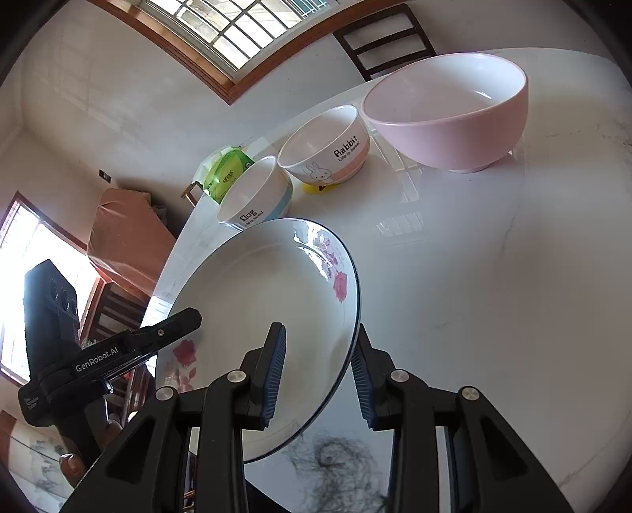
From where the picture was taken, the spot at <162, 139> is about 130 centimetres away.
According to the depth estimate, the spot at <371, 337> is 16 centimetres from the camera.
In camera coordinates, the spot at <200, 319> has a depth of 17 centimetres.
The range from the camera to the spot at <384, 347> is 15 centimetres.
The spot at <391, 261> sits 18 centimetres from the camera.
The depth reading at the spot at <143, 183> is 177 centimetres.
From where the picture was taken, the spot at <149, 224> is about 182 centimetres away.
